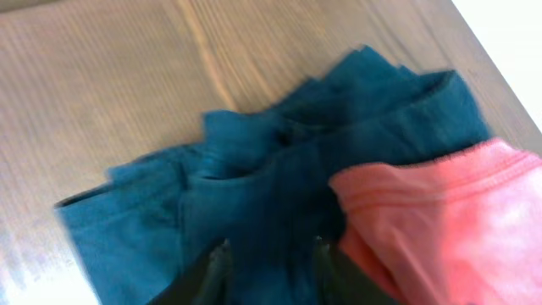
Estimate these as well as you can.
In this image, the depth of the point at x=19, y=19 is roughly 7.7 inches.
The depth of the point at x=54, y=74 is 7.6 inches.
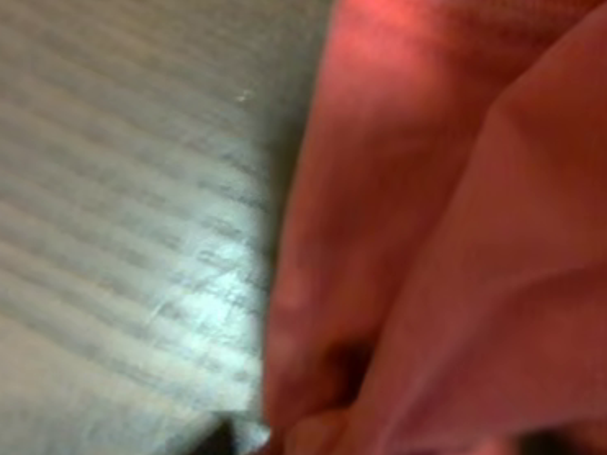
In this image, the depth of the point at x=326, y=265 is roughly 3.9 inches.
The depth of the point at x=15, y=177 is 4.4 inches.
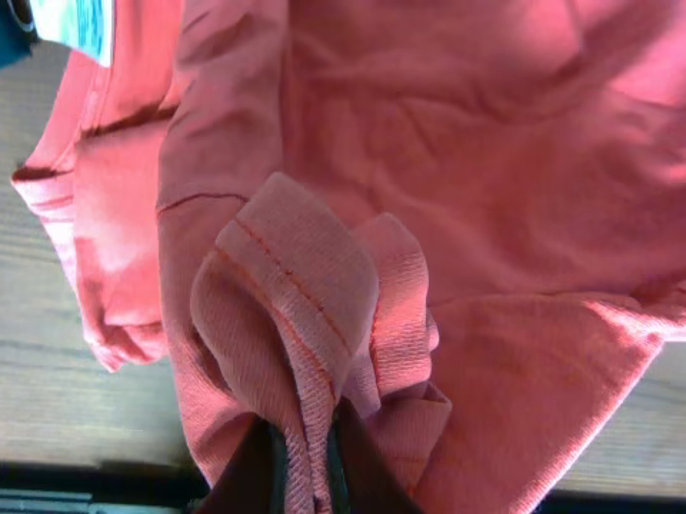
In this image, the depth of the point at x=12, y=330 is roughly 11.5 inches.
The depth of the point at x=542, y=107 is 9.2 inches.
